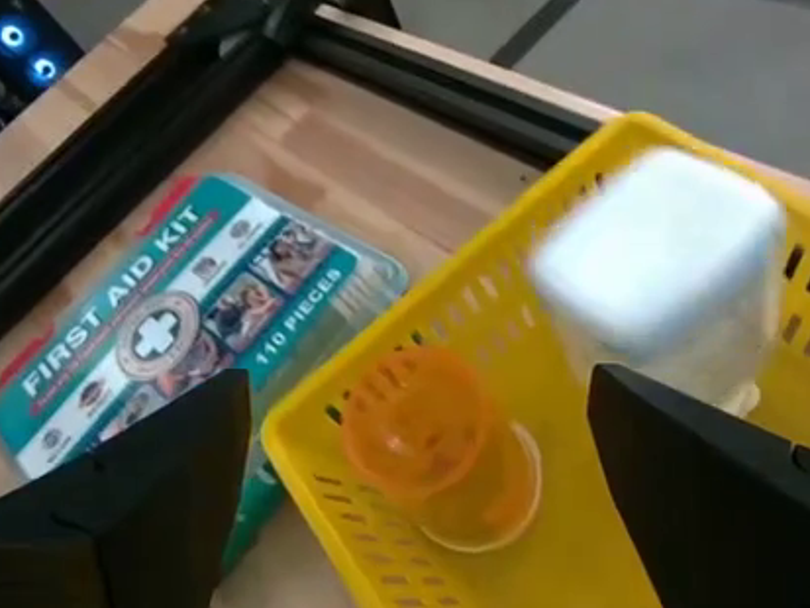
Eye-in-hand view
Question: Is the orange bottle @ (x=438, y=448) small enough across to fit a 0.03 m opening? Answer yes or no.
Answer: no

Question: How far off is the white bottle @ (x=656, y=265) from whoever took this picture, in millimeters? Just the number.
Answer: 137

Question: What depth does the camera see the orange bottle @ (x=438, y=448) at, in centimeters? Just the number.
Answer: 18.7

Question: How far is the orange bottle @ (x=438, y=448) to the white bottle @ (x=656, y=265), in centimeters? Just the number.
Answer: 8.2

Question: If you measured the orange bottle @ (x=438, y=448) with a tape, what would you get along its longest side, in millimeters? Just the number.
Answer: 69

